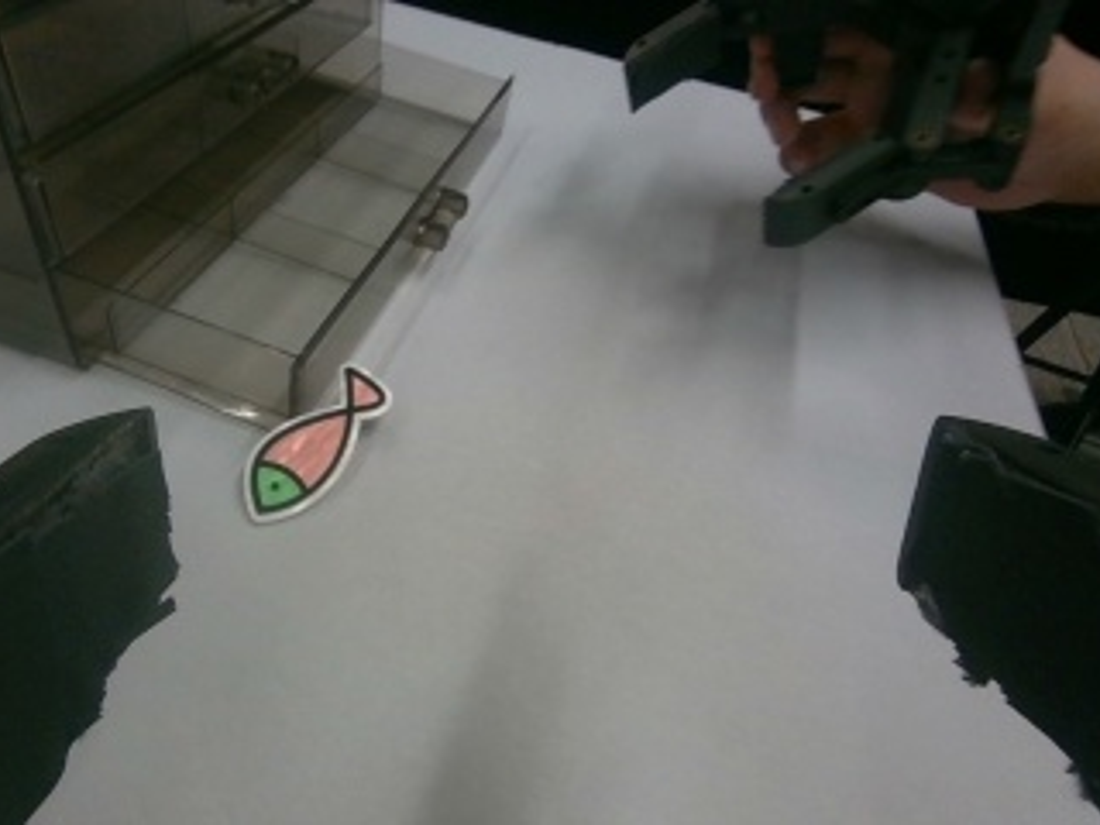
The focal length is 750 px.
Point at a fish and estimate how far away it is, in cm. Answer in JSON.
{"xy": [304, 452], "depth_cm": 21.8}
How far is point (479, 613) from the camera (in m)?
0.197
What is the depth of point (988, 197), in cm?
30.9
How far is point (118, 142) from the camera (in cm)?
21.7
